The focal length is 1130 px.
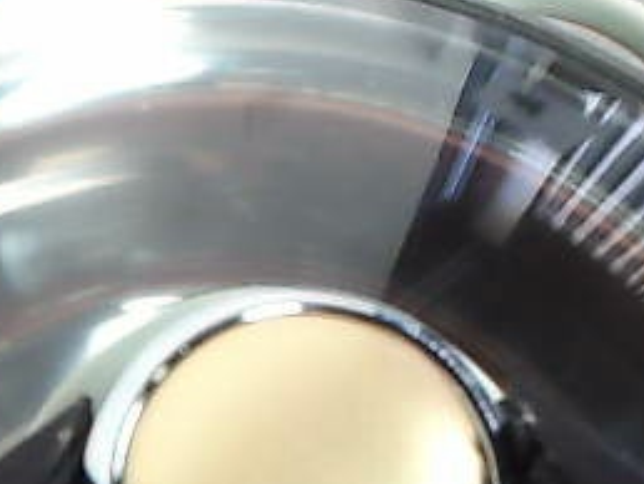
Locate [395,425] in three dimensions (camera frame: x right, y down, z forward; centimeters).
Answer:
(0.7, 1.8, 11.0)

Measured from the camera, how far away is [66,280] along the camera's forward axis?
23.3cm

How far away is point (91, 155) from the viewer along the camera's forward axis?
22.4 centimetres

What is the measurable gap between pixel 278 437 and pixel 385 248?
132 millimetres

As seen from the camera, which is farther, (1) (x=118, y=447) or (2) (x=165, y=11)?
(2) (x=165, y=11)

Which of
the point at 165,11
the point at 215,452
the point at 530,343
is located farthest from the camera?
the point at 530,343

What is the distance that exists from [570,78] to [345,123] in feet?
0.146

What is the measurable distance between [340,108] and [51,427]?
0.396 feet

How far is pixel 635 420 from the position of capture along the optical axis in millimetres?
229

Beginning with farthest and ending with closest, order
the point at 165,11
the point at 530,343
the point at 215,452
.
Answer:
1. the point at 530,343
2. the point at 165,11
3. the point at 215,452

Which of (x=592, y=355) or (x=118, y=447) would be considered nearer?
(x=118, y=447)

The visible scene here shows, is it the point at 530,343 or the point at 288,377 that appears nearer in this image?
the point at 288,377

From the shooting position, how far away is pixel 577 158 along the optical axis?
0.220 metres

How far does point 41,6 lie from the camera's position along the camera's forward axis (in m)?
0.211

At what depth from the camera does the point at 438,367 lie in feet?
0.377

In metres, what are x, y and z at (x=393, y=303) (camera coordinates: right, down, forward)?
(0.015, 0.013, 0.242)

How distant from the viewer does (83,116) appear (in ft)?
0.721

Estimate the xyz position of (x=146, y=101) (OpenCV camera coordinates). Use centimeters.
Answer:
(-3.5, -2.8, 22.2)

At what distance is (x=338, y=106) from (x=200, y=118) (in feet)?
0.091

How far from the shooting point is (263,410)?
0.110m

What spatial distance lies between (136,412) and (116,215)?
0.125m

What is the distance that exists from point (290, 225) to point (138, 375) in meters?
0.126

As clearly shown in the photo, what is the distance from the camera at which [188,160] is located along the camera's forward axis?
0.229 metres
